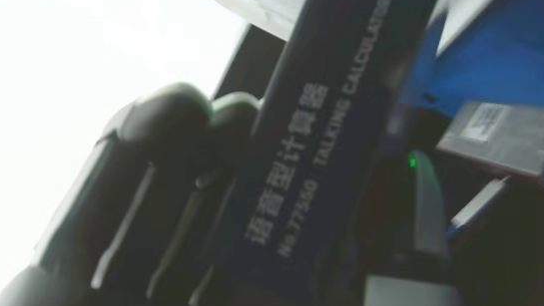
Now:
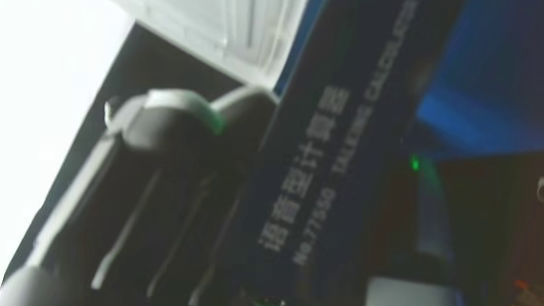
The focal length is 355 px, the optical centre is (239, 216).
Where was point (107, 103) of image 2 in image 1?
hidden
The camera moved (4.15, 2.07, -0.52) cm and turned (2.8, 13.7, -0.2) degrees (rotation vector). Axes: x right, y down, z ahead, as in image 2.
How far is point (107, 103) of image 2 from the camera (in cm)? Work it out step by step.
Same point in image 1: hidden, so can't triangulate
Estimated depth ≈ 42.6 cm
